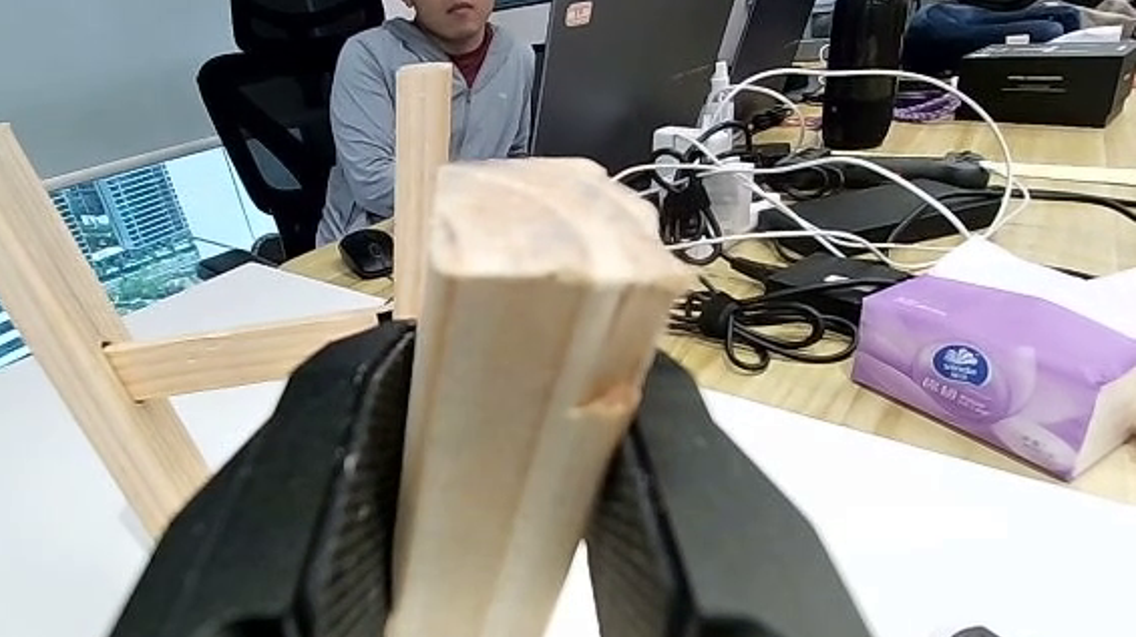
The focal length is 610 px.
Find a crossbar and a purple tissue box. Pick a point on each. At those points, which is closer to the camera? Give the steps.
Crossbar: pixel (244, 352), depth: about 19.5 cm
Purple tissue box: pixel (988, 364), depth: about 31.7 cm
Compare the depths: 19.5 < 31.7
Closer to the camera: crossbar
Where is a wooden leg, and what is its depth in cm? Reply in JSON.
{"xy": [523, 310], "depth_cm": 6.1}
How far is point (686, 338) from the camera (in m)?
0.464
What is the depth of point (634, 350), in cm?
6.4
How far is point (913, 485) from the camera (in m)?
0.271
